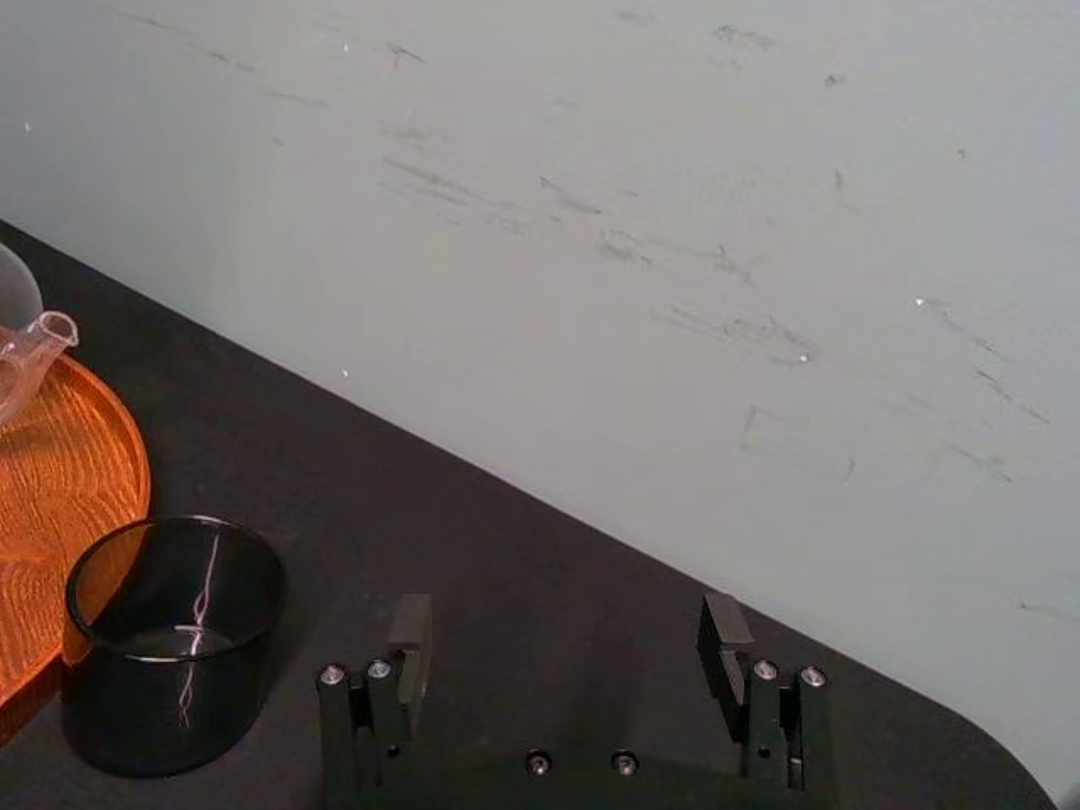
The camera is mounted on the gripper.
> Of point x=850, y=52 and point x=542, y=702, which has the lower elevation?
Point x=542, y=702.
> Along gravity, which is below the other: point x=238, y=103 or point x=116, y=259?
Point x=116, y=259.
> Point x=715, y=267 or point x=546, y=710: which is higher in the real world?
Point x=715, y=267.
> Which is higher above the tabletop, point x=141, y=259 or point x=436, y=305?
Point x=436, y=305.
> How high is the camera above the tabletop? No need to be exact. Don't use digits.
Two hundred thirty-eight millimetres.
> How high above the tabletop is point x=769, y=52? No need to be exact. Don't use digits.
Two hundred eighty-three millimetres.
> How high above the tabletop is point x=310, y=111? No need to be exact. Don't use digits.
One hundred sixty-nine millimetres.
